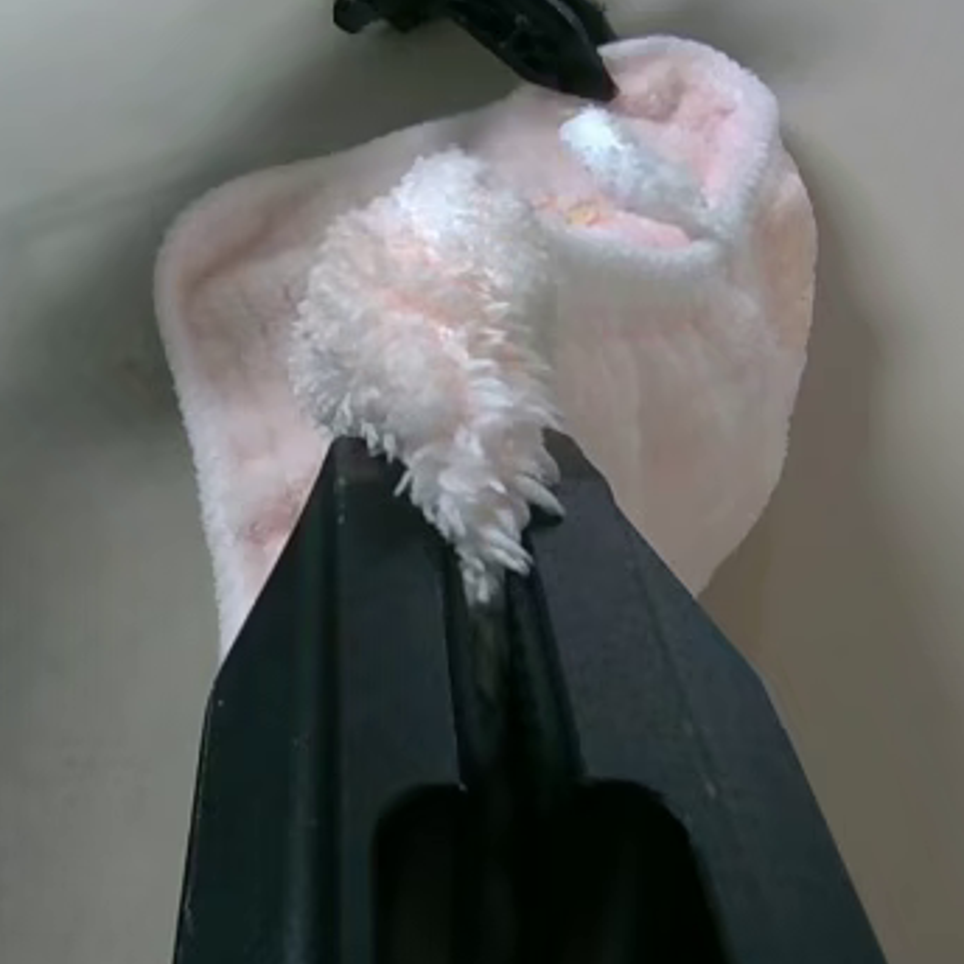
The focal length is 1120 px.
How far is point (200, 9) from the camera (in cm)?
48.7
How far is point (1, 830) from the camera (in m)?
0.276
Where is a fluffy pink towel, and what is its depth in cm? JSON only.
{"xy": [329, 270], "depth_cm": 9.6}
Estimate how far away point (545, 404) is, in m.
0.079
